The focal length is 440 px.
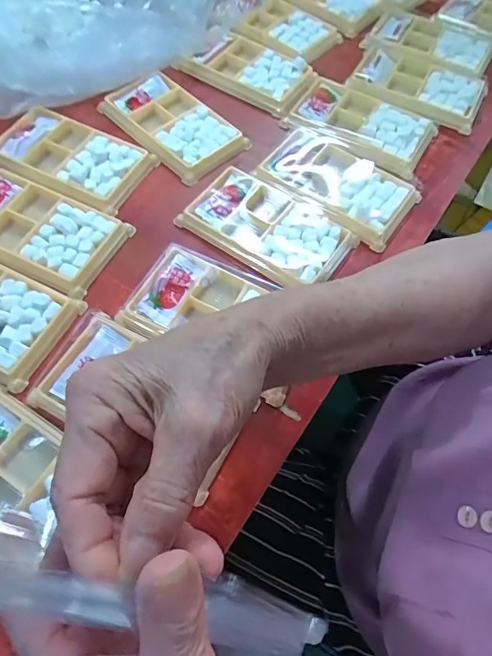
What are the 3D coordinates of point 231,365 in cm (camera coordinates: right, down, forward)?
(-0.6, 1.5, 17.5)

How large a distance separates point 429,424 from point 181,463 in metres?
0.237

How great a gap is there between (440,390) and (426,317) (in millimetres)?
121

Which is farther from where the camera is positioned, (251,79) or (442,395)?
(251,79)

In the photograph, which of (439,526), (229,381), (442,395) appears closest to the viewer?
(229,381)

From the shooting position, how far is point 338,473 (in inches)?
18.27

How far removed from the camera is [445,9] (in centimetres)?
53.1

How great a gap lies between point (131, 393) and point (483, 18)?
629 millimetres

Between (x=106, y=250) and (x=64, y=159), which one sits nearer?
(x=106, y=250)

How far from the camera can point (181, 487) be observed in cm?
15.6

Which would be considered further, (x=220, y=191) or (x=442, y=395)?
(x=220, y=191)

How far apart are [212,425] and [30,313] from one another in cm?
22.3

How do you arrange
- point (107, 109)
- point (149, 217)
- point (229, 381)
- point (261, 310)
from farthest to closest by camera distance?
point (107, 109), point (149, 217), point (261, 310), point (229, 381)

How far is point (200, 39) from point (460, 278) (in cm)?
38.9

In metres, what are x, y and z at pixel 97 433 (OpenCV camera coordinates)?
(-0.053, 0.038, 0.158)

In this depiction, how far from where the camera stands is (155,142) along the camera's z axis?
40.8 cm

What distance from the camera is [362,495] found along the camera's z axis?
378mm

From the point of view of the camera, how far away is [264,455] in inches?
11.74

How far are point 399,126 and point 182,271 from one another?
263 millimetres

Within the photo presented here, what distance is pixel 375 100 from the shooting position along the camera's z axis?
451 mm

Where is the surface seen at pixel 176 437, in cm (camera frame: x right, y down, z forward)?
(-2.5, 3.9, 15.8)

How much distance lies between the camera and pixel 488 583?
0.239 meters

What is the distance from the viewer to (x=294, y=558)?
1.402 feet
